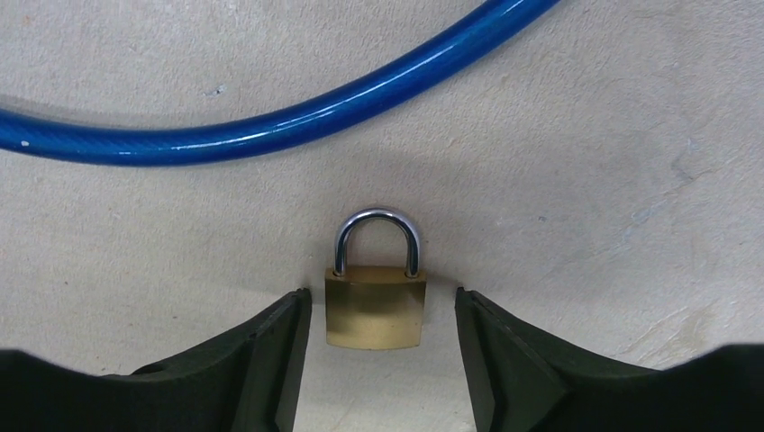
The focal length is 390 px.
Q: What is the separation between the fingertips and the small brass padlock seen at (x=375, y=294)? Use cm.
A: 0.7 centimetres
